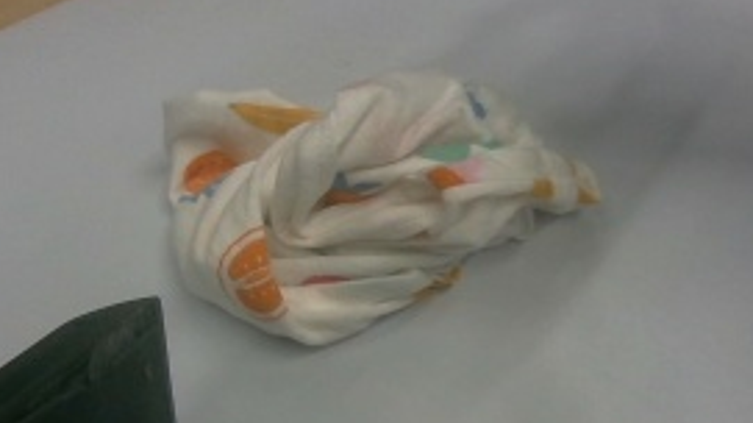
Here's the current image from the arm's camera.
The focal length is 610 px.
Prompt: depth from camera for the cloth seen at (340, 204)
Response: approximately 19.0 cm

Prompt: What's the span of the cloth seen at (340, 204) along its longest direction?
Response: approximately 15.4 cm

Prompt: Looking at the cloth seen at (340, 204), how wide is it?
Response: approximately 7.4 cm

